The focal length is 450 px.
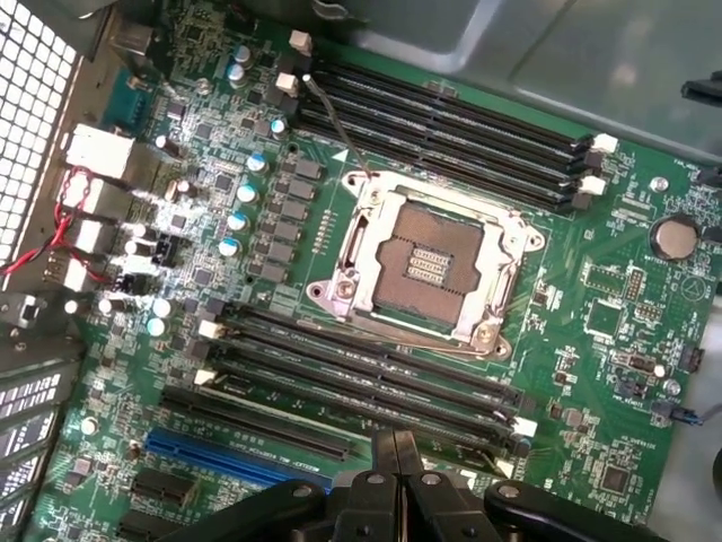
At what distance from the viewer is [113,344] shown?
0.211 meters

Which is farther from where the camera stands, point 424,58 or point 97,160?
point 424,58

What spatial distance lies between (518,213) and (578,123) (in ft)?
0.182

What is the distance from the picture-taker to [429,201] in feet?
0.699

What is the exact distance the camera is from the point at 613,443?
217mm

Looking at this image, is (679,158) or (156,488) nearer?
(156,488)

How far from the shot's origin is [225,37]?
0.216 metres

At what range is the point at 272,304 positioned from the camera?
214 millimetres

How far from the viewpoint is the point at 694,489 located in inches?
8.95

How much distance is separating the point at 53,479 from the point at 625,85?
12.31 inches

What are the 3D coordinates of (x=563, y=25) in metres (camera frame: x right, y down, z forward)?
(0.075, -0.093, 0.163)

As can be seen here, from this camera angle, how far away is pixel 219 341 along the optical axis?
8.16 inches

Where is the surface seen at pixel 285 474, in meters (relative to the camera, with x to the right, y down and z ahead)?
(-0.034, 0.092, 0.205)

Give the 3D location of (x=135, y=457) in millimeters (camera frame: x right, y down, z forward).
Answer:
(-106, 86, 208)

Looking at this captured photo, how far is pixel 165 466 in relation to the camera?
21.1cm

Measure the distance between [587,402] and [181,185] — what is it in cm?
22.0

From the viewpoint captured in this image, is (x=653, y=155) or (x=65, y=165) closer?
(x=65, y=165)

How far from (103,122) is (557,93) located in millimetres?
209

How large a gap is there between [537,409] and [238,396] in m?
0.142

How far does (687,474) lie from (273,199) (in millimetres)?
253

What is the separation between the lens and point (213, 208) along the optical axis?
21.4 cm
